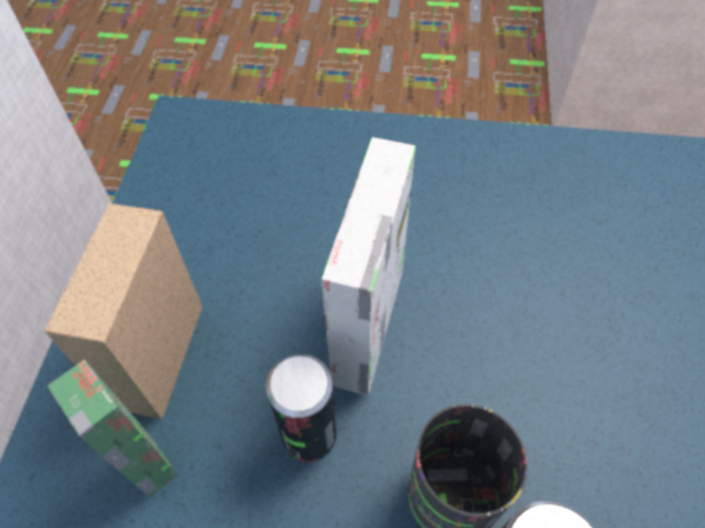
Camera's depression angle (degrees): 58
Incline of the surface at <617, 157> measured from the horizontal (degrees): 0
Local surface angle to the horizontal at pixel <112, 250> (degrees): 0
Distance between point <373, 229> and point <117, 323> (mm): 216
